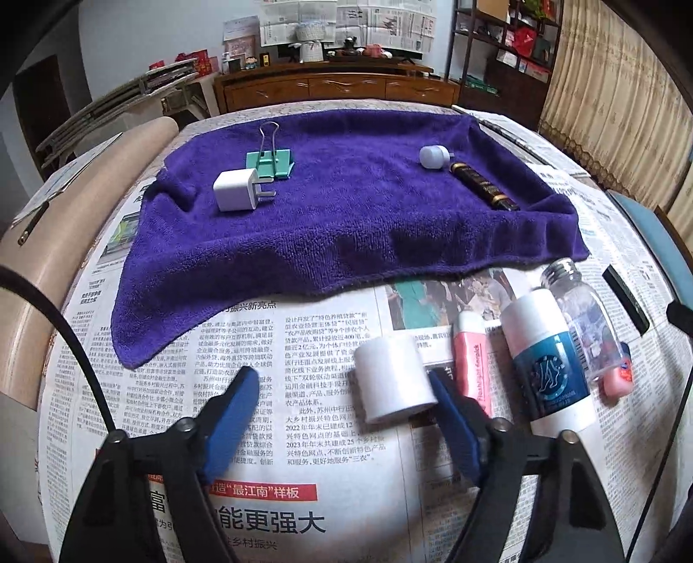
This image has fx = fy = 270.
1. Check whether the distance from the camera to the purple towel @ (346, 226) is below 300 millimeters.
yes
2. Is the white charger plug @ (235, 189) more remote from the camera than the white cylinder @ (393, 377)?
yes
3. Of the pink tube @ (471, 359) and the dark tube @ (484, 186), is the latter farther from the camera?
yes
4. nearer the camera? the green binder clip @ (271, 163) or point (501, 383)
point (501, 383)
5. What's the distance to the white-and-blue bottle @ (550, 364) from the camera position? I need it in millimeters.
approximately 92 millimeters
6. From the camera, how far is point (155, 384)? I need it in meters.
approximately 0.115 meters
